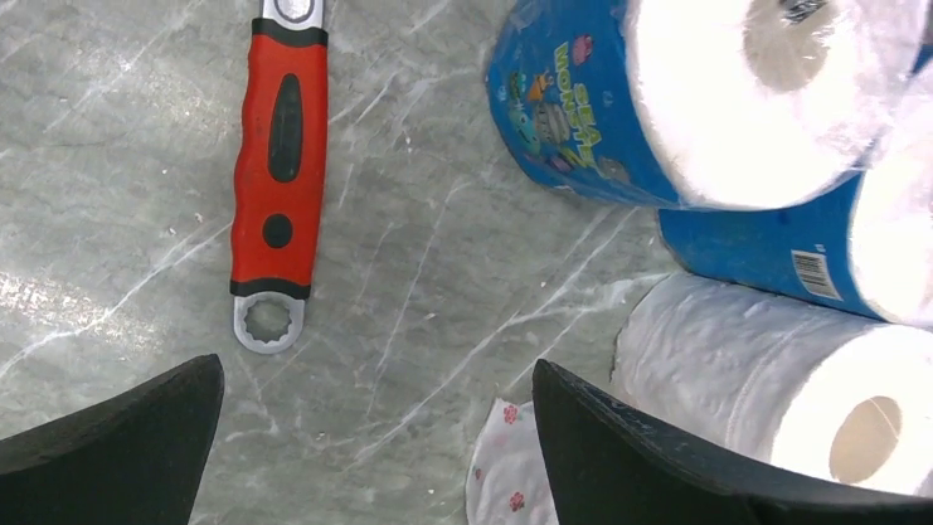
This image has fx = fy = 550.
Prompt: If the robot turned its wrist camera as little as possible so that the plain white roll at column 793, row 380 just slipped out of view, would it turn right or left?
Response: left

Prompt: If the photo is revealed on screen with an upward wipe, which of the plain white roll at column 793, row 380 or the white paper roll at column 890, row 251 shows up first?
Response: the plain white roll

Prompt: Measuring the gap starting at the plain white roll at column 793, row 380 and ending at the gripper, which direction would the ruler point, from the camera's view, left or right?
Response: left

